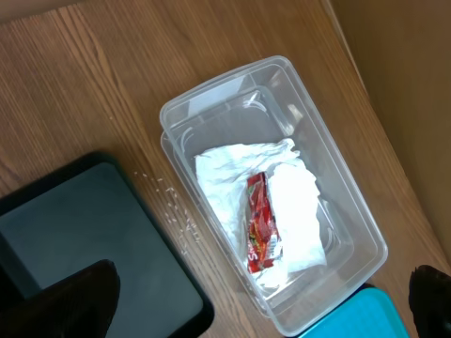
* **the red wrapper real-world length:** 13 centimetres
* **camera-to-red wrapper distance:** 41 centimetres
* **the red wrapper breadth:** 4 centimetres
